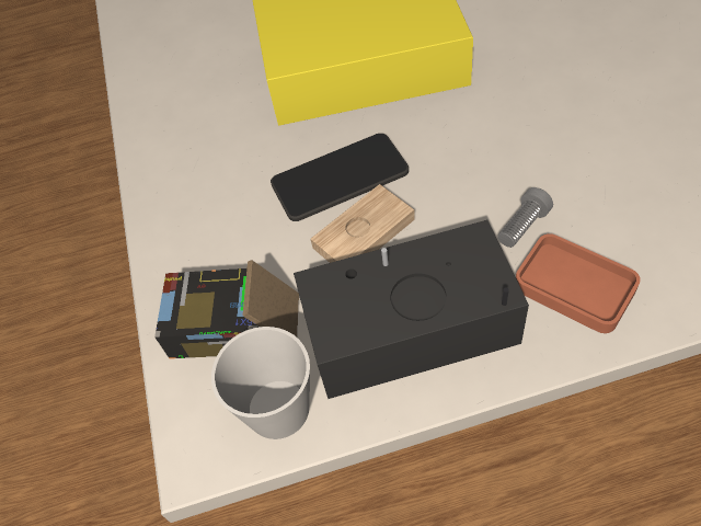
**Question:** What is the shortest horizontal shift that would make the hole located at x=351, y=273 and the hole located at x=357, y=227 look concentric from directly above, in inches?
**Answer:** ~3.6 in

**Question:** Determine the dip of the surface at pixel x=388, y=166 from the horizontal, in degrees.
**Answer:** ~0 deg

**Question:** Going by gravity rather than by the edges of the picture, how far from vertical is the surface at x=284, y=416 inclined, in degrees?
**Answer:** ~9 deg

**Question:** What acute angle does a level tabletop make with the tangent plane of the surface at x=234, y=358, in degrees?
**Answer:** ~81 deg

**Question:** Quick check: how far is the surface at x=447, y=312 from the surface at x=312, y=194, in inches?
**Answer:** ~9.5 in

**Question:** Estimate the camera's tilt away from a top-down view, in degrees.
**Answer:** ~35 deg

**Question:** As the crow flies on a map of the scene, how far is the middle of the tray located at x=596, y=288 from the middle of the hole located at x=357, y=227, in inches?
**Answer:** ~8.7 in

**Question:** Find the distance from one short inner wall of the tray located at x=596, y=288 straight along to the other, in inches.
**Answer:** ~3.7 in

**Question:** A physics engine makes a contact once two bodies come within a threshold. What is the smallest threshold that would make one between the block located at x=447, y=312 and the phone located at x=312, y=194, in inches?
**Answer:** ~4.4 in

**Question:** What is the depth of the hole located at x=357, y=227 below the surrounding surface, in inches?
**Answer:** ~0.2 in

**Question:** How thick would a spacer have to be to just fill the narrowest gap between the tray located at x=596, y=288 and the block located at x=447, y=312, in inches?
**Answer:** ~0.7 in

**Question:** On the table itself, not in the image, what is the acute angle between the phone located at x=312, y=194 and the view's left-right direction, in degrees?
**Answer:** ~25 deg

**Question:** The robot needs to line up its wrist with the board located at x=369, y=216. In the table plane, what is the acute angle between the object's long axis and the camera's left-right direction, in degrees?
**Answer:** ~43 deg

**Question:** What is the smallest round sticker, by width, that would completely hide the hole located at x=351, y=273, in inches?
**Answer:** ~0.4 in

